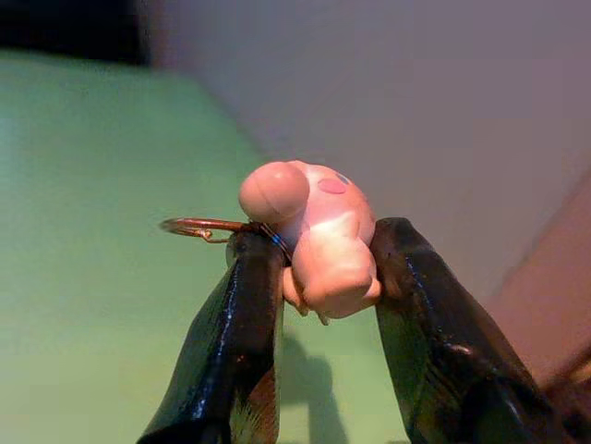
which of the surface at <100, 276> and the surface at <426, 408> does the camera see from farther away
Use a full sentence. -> Between the surface at <100, 276> and the surface at <426, 408>, the one lying at greater depth is the surface at <100, 276>.
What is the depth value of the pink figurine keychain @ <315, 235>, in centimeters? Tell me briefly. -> The pink figurine keychain @ <315, 235> sits 8.8 cm from the camera.
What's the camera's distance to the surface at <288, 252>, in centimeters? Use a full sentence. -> The surface at <288, 252> appears at a camera distance of 9.1 cm.
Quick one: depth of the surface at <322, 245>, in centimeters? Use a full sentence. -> From the lens, the surface at <322, 245> is about 8.6 cm away.
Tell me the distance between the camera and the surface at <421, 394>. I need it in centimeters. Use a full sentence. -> The distance between the lens and the surface at <421, 394> is 6.5 cm.
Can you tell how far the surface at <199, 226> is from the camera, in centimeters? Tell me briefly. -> The depth of the surface at <199, 226> is 10.0 cm.
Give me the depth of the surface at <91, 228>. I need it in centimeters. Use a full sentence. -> From where the picture was taken, the surface at <91, 228> is about 23.4 cm away.
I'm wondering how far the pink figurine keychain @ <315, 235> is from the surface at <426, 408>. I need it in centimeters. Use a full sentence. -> Going straight from the surface at <426, 408> to the pink figurine keychain @ <315, 235> covers 4.2 cm.
